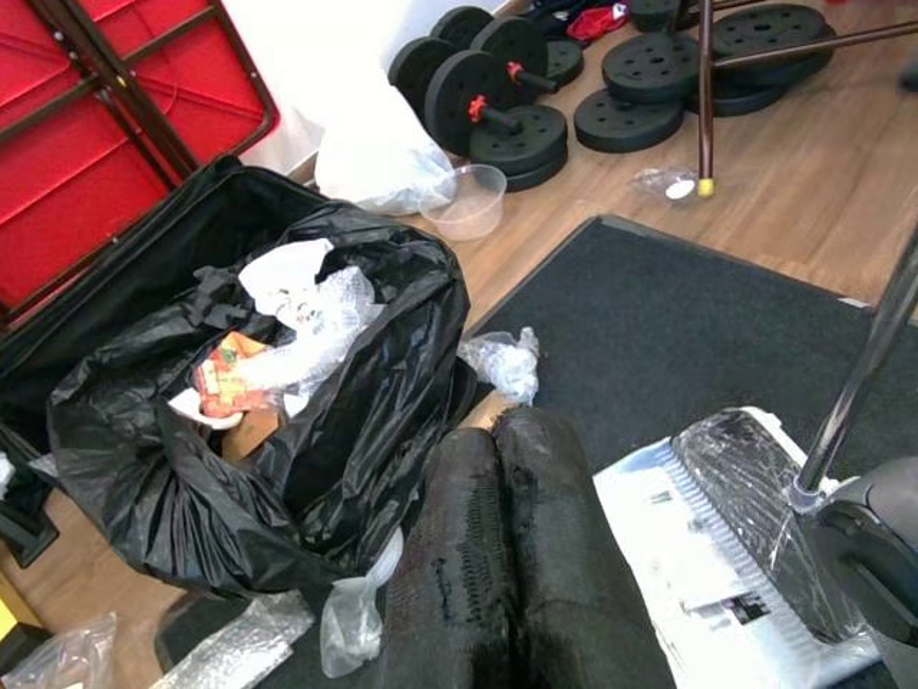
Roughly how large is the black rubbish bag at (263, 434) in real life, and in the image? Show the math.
Actual span ≈ 48.1 cm
Edge pixels: (114, 549), (463, 282)
Span in pixels = √((463 - 114)² + (549 - 282)²) = 439 px
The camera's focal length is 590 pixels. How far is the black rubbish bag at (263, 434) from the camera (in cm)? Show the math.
Distance from the camera = focal length · actual span / span in pixels = 590 · 48.1 / 439 = 64.6 cm
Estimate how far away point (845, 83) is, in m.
1.110
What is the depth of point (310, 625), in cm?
69.0
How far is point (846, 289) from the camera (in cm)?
82.3
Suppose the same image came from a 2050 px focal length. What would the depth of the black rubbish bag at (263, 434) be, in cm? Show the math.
Distance from the camera = focal length · actual span / span in pixels = 2050 · 48.1 / 439 = 224.6 cm
